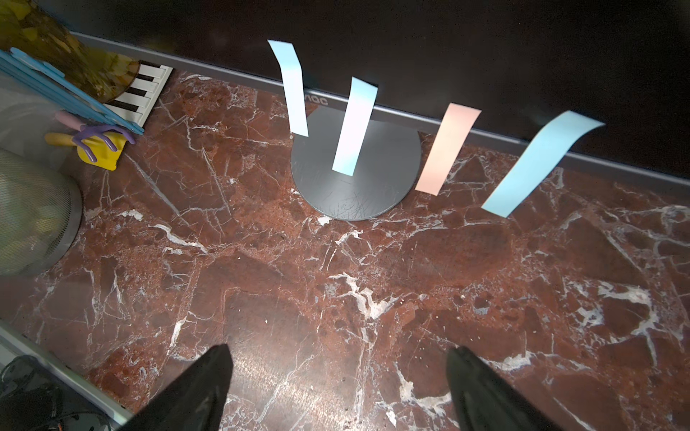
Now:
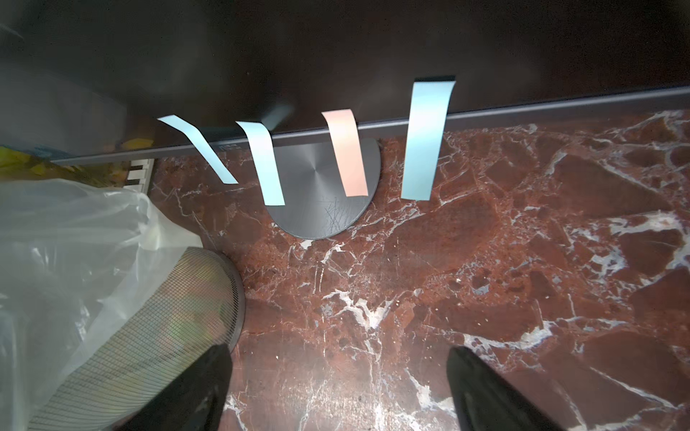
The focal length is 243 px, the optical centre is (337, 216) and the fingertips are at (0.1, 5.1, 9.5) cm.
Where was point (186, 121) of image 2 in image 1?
[296, 56]
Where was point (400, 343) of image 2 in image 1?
[395, 338]
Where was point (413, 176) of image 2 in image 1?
[503, 194]
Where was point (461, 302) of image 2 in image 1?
[460, 317]
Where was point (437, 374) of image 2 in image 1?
[422, 374]
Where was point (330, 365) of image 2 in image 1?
[321, 341]
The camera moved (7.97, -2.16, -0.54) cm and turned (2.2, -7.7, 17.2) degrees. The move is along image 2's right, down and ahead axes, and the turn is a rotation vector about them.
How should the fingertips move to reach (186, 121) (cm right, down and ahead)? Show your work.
In image 1: (296, 56)
Lens distortion: small
With the camera's turn undone = (296, 56) rotated by (-2.2, 7.7, -17.2) degrees = (287, 86)
Parallax in x = 287 - 186 = 101 px
Pixels from centre = 287 - 337 = -50 px
Depth = (focal length × move right - pixels from centre × move ahead) / parallax = (243 × 7.97 - (-50) × (-0.54)) / 101 = (1936.71 - 27) / 101 = 1909.71 / 101 = 18.9 cm
Right of the camera ≈ -11.8 cm
Down from the camera ≈ -6.9 cm
Offset = (right, down, depth) - fingertips = (-11.8, -6.9, 18.9) - (0.1, 5.1, 9.5) = (-11.9, -12.0, 9.4) cm
Between the fingers? no
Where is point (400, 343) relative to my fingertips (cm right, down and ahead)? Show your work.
In image 1: (395, 338)
Lens distortion: small
With the camera's turn undone = (395, 338) rotated by (-2.2, 7.7, -17.2) degrees = (470, 327)
Parallax in x = 470 - 400 = 70 px
Pixels from centre = 470 - 337 = 133 px
Depth = (focal length × move right - pixels from centre × move ahead) / parallax = (243 × 7.97 - 133 × (-0.54)) / 70 = (1936.71 - (-71.82)) / 70 = 2008.53 / 70 = 28.7 cm
Right of the camera ≈ 7.5 cm
Down from the camera ≈ 14.0 cm
Offset = (right, down, depth) - fingertips = (7.5, 14.0, 28.7) - (0.1, 5.1, 9.5) = (7.4, 8.9, 19.2) cm
Between the fingers? no
